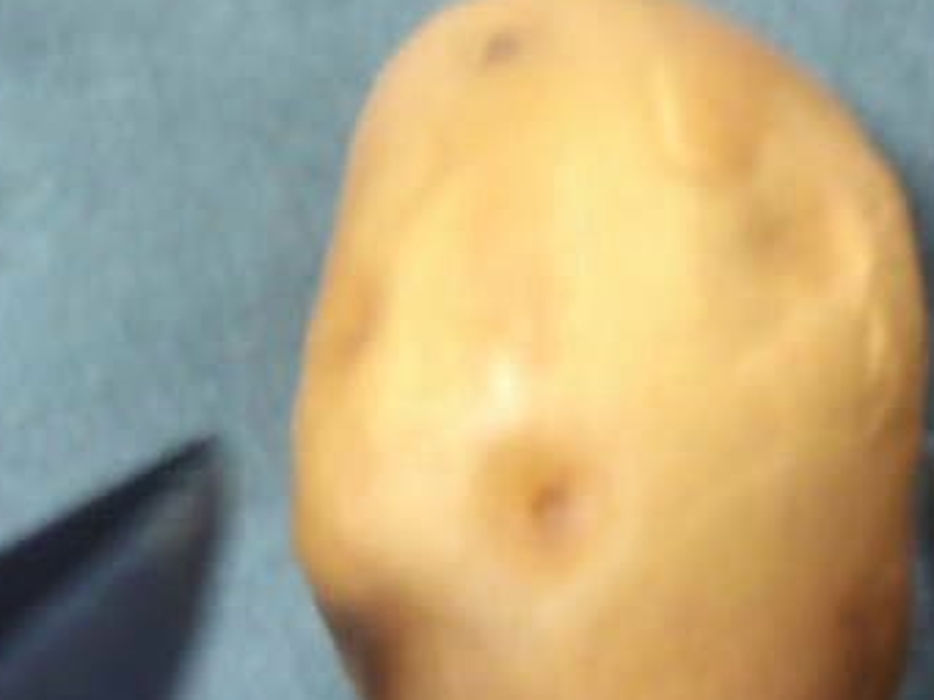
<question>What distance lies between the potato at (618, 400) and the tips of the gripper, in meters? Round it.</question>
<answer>0.04 m.</answer>
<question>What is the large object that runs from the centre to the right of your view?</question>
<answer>A yellowish-brown potato.</answer>
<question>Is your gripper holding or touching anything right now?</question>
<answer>No contact is visible, as there is a gap between the dark pointed tip at the lower left and the nearest object.</answer>
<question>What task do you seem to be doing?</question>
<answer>I may be reaching for the potato to pick it up, but one photo isn't enough to be sure.</answer>
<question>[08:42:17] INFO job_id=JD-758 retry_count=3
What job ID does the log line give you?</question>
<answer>The job ID is JD-758.</answer>
